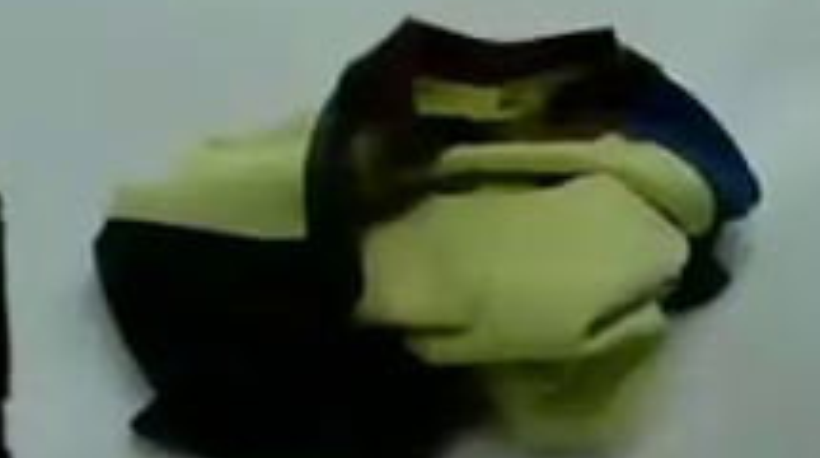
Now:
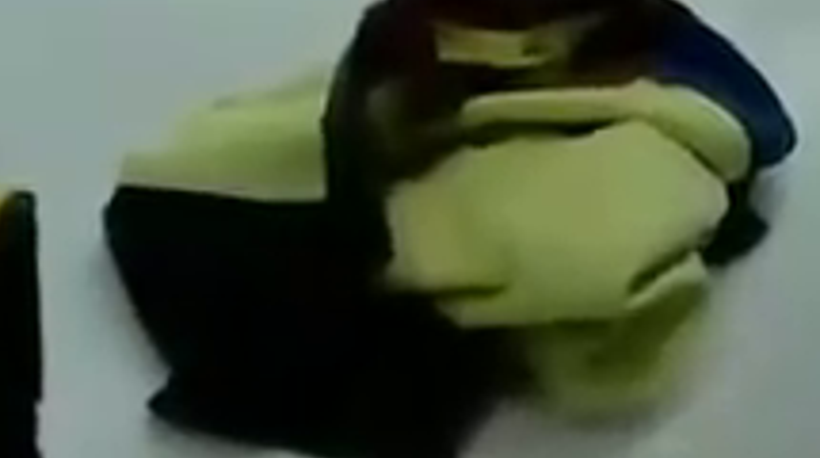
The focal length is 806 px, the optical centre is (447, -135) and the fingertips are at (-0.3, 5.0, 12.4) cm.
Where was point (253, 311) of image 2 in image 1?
[234, 339]
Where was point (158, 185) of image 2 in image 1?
[146, 218]
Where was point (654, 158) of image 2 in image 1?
[617, 211]
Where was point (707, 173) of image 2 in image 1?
[669, 226]
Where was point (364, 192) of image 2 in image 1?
[342, 232]
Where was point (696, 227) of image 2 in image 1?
[656, 276]
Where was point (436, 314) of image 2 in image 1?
[406, 350]
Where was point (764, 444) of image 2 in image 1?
out of view
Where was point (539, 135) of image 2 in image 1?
[510, 184]
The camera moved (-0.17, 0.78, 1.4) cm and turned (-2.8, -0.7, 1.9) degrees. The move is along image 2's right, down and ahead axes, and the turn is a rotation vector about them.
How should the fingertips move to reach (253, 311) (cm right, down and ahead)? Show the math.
Match in image 1: (234, 339)
Lens distortion: too large to triangulate
Estimated depth ~ 19.4 cm
Right of the camera ~ -5.4 cm
Down from the camera ~ 12.3 cm
Offset = (right, down, depth) - fingertips = (-5.4, 12.3, 19.4) - (-0.3, 5.0, 12.4) = (-5.1, 7.3, 7.0) cm
Would closing now pinch that exact spot? no
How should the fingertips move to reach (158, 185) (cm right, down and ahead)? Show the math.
Match in image 1: (146, 218)
Lens distortion: too large to triangulate
Estimated depth ~ 22.3 cm
Right of the camera ~ -8.9 cm
Down from the camera ~ 9.8 cm
Offset = (right, down, depth) - fingertips = (-8.9, 9.8, 22.3) - (-0.3, 5.0, 12.4) = (-8.6, 4.8, 9.9) cm
Would closing now pinch that exact spot? no
